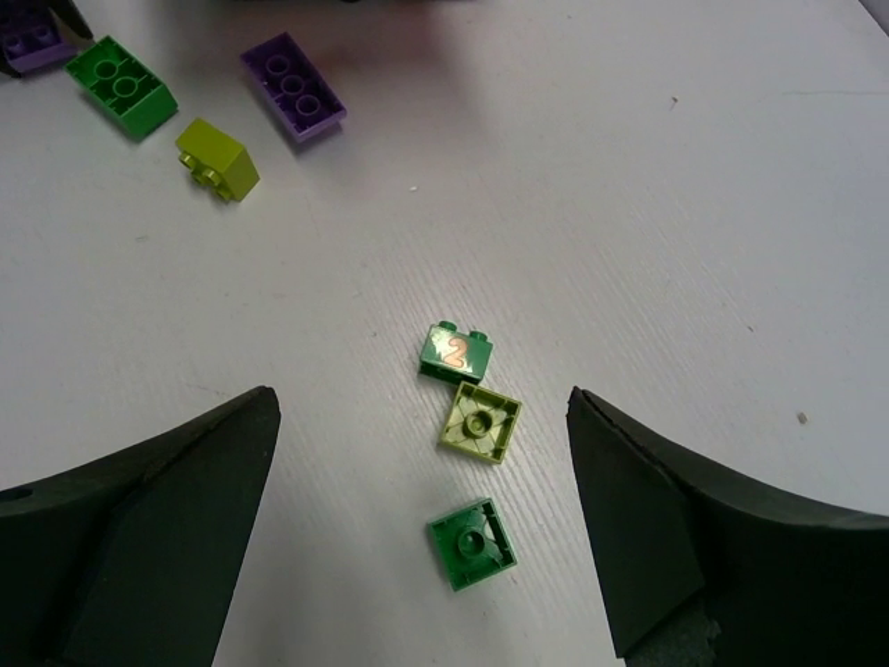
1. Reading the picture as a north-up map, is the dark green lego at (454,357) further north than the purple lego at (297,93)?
no
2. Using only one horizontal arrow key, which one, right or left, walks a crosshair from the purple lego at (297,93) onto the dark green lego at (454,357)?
right
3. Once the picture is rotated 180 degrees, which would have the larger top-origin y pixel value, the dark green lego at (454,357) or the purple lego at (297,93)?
the purple lego
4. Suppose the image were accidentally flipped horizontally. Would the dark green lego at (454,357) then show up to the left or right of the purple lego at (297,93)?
left
